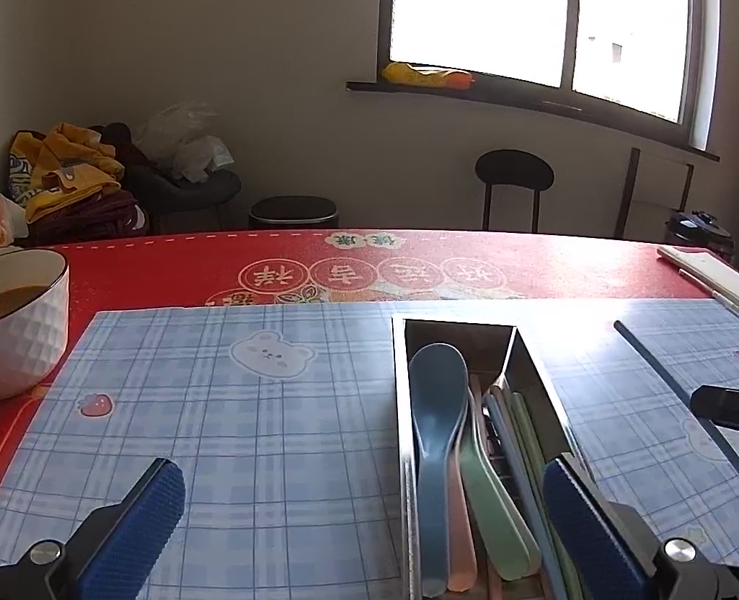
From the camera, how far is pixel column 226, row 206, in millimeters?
1185 mm, roughly.

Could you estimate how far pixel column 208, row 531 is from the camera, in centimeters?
18.8 cm or so.

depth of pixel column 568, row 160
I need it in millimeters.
1341 mm from the camera.

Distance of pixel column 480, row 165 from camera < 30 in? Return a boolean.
false

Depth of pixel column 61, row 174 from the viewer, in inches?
Pixel column 61, row 174 sits about 25.1 in away.

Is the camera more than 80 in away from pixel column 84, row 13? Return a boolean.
false

